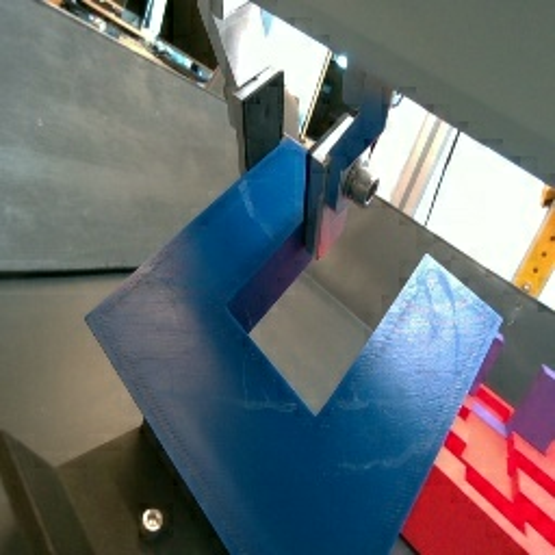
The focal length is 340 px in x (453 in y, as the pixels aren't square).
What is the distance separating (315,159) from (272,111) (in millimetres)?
59

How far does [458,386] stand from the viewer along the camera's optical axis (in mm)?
149

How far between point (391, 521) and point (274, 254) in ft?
0.341

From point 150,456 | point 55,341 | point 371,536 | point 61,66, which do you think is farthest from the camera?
point 61,66

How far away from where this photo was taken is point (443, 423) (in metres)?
0.142

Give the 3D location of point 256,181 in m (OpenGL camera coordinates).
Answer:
(-0.009, 0.043, -0.202)

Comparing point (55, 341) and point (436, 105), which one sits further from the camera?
point (55, 341)

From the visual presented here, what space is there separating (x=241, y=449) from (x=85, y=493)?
9.0cm

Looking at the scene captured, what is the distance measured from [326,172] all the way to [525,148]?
89 mm

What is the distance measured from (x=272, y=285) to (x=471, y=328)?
10.2 centimetres

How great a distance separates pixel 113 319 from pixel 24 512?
0.063 meters

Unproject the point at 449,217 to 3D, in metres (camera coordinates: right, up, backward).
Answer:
(0.678, 0.169, -1.277)

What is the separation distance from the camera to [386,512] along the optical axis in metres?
0.126

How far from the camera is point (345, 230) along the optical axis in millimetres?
581

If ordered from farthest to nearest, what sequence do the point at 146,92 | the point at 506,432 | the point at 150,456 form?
the point at 146,92
the point at 506,432
the point at 150,456

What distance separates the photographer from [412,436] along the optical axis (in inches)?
5.47

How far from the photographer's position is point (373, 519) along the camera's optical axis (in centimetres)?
12.6

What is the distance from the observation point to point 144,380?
0.146 metres

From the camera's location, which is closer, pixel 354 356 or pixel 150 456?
pixel 150 456

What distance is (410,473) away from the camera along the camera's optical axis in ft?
0.435

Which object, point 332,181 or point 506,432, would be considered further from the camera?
point 506,432

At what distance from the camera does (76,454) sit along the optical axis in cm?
18.6

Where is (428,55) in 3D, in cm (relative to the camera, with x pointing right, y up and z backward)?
(4.2, 4.4, -8.9)
